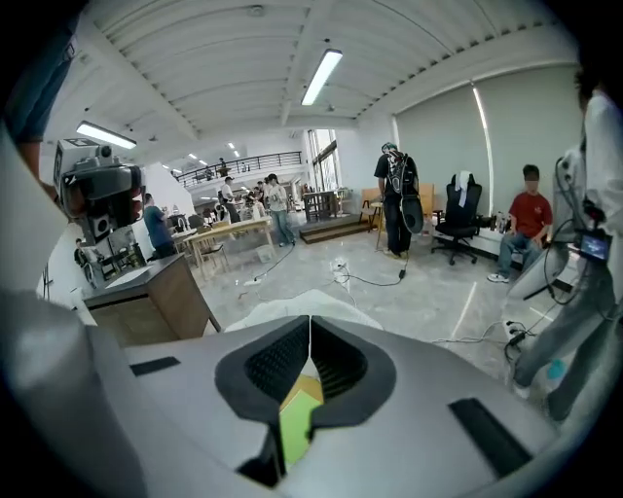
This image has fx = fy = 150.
- depth from camera for the surface at x=436, y=251
Use m.
= 1.8
- Tell me the distance between the camera and the surface at x=243, y=132. Use m.
= 2.4
- I want to know how far the surface at x=304, y=267 is from the camera. Use m.
= 2.0
